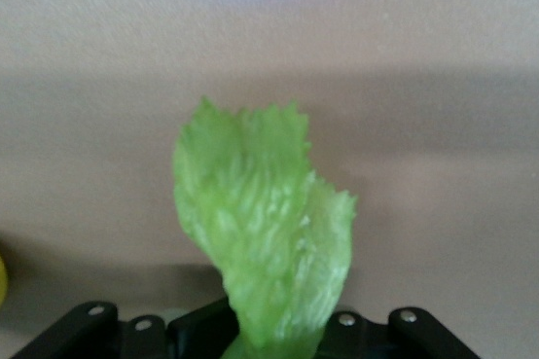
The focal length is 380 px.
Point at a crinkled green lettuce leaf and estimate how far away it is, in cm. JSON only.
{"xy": [266, 230], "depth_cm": 10.8}
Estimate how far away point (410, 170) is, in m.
0.139
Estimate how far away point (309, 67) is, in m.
0.129
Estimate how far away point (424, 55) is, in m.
0.128
